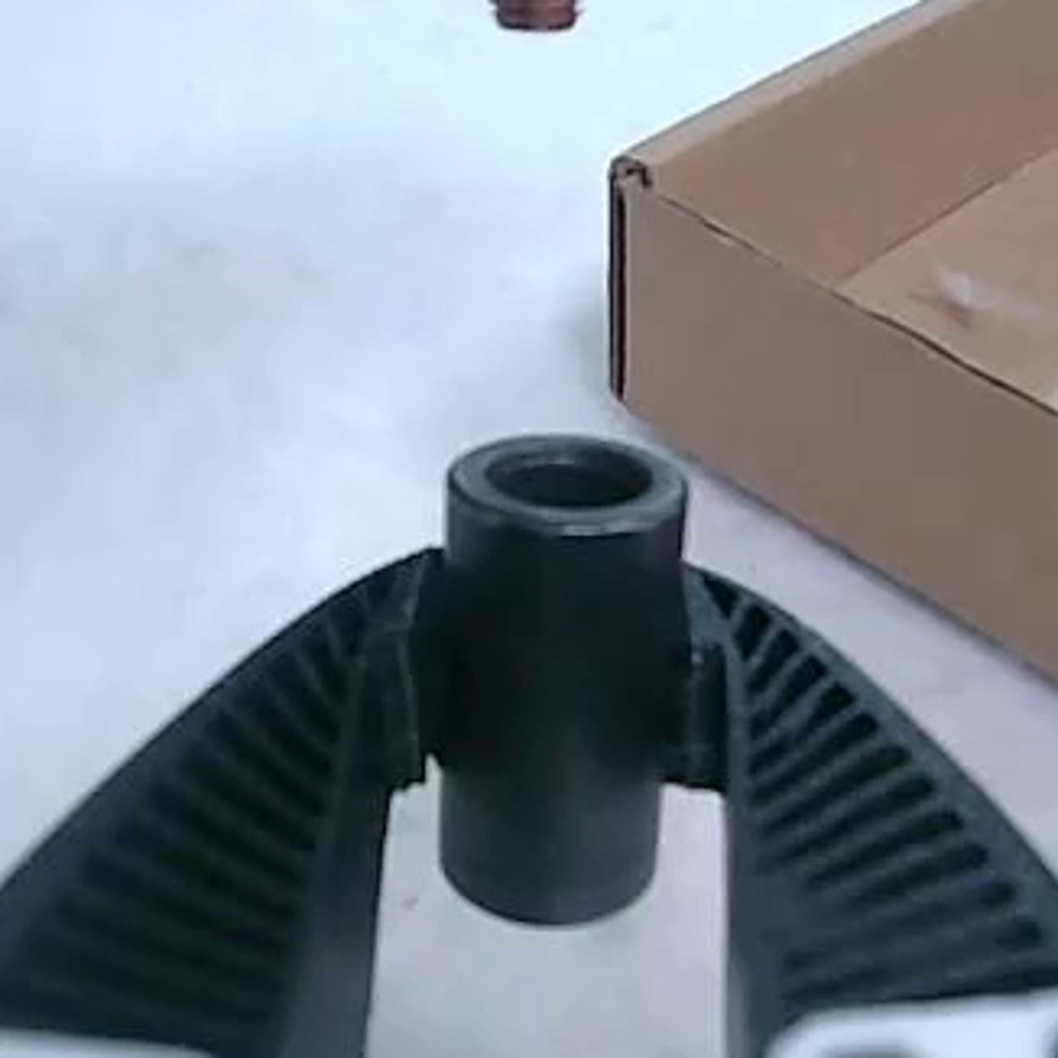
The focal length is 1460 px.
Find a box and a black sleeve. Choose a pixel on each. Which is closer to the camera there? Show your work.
Box: at (991, 524), depth ≈ 18.0 cm
Black sleeve: at (566, 627), depth ≈ 11.7 cm
Comparison: 11.7 < 18.0
Closer: black sleeve
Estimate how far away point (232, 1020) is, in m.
0.084
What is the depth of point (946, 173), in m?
0.262
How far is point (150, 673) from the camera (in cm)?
19.6
